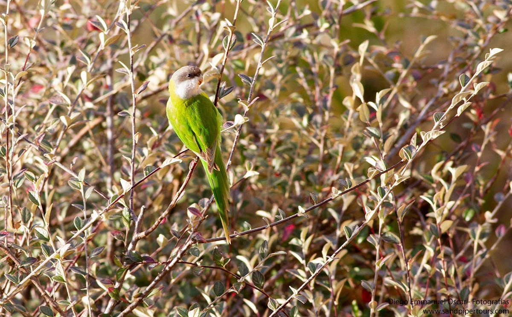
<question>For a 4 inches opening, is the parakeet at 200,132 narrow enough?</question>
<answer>yes</answer>
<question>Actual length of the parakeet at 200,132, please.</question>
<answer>7.5 inches</answer>
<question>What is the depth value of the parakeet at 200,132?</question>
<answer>26.7 inches</answer>
